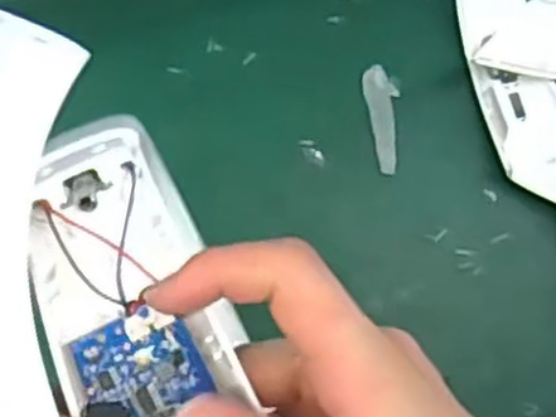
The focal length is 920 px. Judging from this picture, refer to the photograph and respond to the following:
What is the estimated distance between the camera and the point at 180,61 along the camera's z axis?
1.831 ft

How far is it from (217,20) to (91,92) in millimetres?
88

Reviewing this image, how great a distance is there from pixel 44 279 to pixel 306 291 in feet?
0.27

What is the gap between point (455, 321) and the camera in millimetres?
548

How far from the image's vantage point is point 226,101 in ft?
1.83

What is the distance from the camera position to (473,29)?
0.54 meters

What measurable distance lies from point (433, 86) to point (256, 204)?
13.0cm

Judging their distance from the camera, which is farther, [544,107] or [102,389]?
[544,107]

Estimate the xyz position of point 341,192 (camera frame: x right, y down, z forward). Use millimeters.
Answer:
(38, -10, 555)

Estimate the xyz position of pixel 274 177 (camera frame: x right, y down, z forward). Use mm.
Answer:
(-2, -19, 555)

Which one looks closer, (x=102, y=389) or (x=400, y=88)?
(x=102, y=389)

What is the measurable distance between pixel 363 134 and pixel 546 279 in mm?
141

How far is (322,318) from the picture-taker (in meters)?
0.24

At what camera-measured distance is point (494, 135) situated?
544 mm

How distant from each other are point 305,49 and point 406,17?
0.07 m

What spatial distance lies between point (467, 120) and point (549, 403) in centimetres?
17.9

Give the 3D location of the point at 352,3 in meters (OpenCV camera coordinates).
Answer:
(0.046, -0.126, 0.568)

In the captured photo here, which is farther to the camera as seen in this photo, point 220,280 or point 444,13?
point 444,13

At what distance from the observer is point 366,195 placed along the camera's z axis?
0.55 metres

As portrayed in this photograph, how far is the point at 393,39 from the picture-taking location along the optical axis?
0.56 metres

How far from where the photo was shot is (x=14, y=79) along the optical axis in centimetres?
23.4
